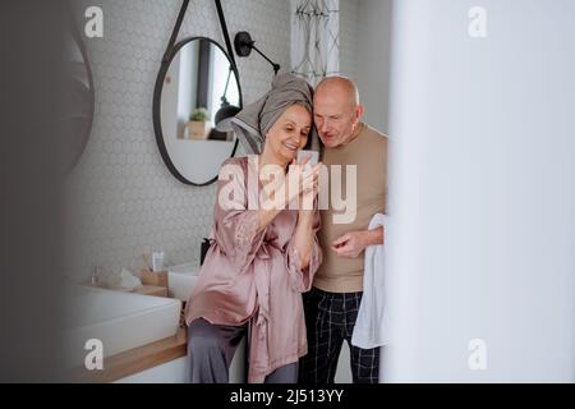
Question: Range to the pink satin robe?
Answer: 3.41 m.

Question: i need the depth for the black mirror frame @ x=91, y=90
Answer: 3.06 m.

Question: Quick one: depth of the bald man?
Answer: 3.49 m.

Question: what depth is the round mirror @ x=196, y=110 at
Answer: 3.39 m.

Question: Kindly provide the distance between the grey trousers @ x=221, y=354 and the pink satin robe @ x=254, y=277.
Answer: 0.33 m.

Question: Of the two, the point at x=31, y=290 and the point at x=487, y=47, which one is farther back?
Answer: The point at x=487, y=47.

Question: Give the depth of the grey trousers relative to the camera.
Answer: 3.34 m.

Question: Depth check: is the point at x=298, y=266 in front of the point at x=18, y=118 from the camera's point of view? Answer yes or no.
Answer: No.

